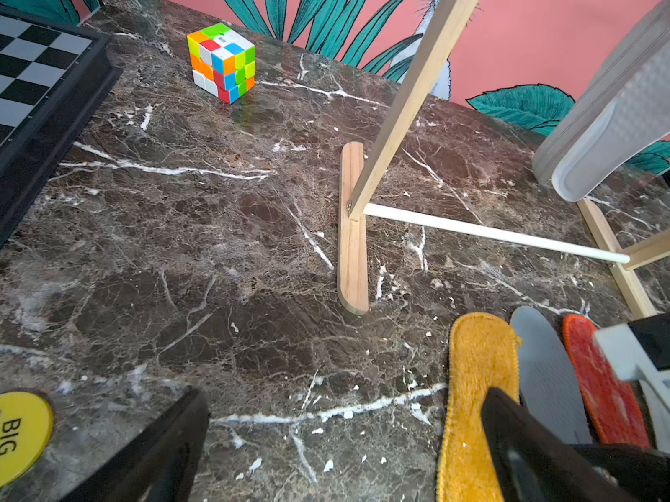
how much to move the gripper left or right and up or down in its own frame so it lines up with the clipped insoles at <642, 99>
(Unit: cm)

You'd move 32.6 cm to the right and 8.0 cm up.

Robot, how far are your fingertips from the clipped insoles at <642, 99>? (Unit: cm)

Estimated at 43.3 cm.

